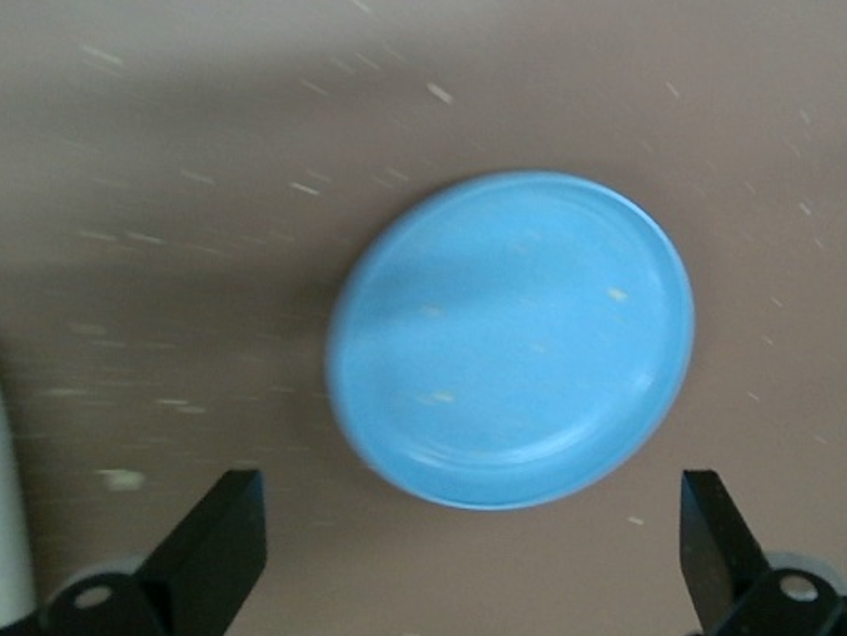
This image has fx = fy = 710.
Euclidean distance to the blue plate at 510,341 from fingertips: 236 mm
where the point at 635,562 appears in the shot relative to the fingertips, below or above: below
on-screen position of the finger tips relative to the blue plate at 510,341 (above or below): below
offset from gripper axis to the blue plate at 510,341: 5 mm to the right, 29 mm down
